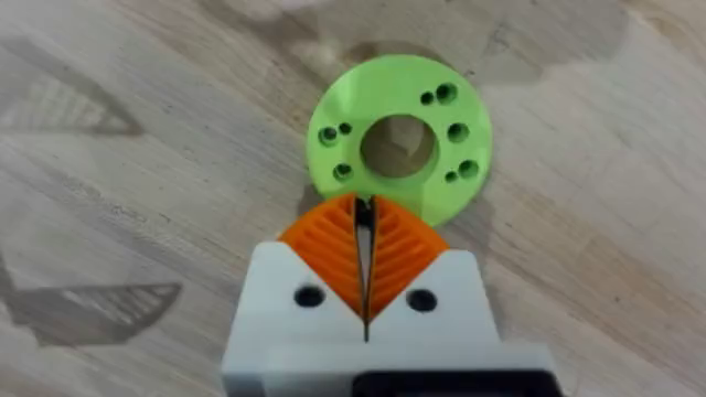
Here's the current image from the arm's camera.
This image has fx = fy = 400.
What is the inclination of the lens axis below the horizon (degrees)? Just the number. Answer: 69
